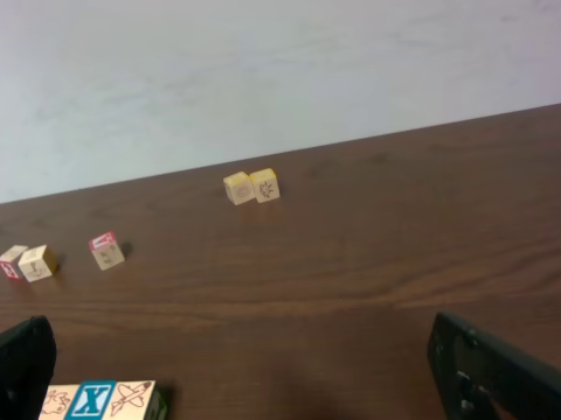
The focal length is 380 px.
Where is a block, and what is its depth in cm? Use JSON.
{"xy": [239, 186], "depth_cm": 48.5}
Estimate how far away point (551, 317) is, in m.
0.26
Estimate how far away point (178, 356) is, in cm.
31.2
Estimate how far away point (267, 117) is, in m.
0.57
